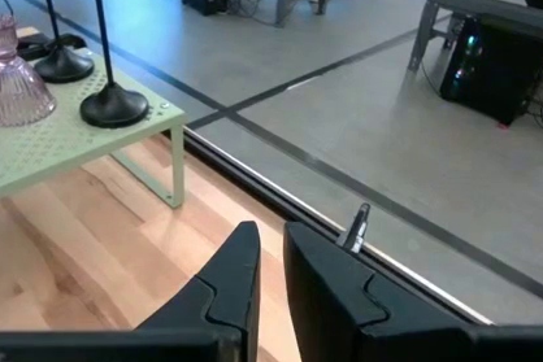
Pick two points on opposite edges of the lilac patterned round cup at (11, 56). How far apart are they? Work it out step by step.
True size ~ 9.9 cm
Endpoints: (5, 15), (22, 124)
Apparent size = sqrt((22 - 5)**2 + (124 - 15)**2) = 110 px
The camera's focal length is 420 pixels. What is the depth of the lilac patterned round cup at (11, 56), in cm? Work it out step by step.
Depth = focal length * true size / apparent size = 420 * 9.9 / 110 = 37.8 cm
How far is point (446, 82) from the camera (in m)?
2.560
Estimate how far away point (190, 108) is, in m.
2.361
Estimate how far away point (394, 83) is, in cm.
273.9
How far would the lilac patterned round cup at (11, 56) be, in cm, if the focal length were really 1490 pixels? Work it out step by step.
Depth = focal length * true size / apparent size = 1490 * 9.9 / 110 = 134.1 cm
